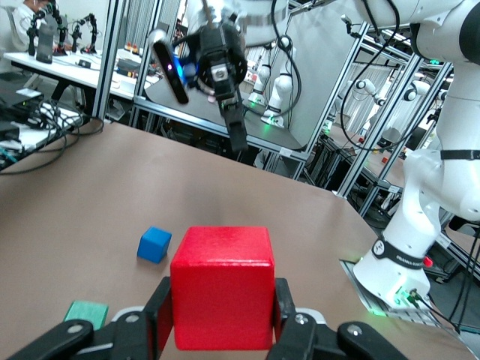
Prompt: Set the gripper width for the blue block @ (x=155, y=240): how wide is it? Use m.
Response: ~0.056 m.

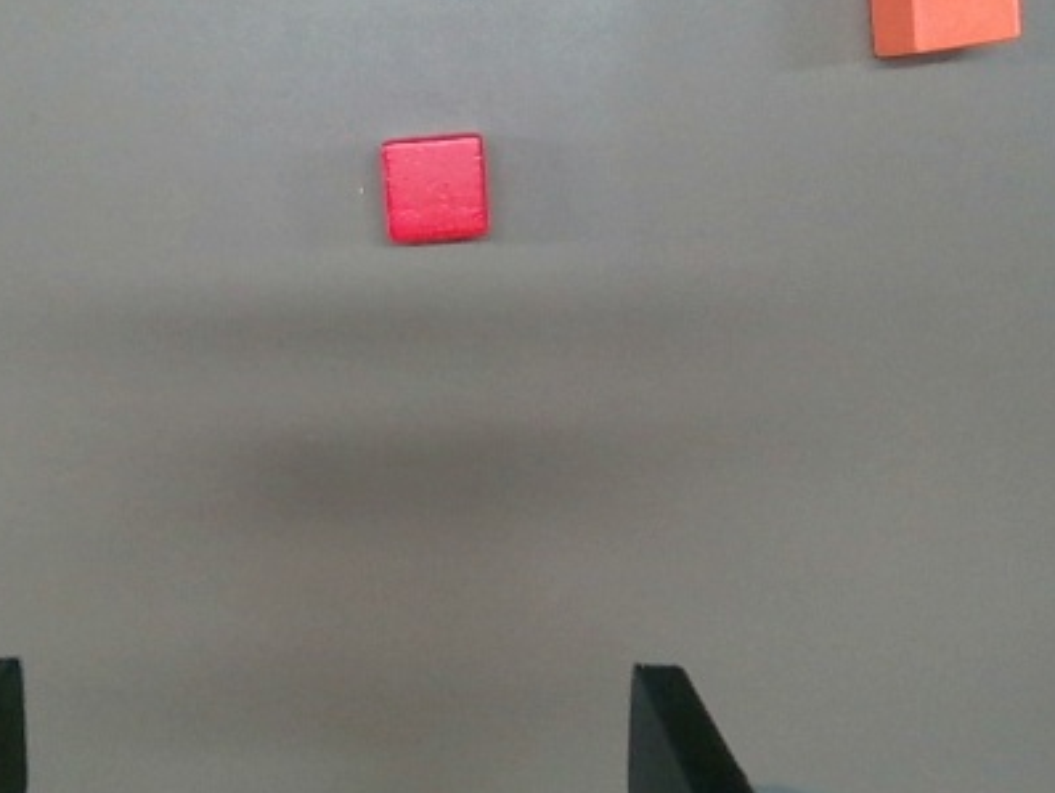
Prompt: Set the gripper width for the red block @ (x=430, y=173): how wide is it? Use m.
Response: ~0.049 m.

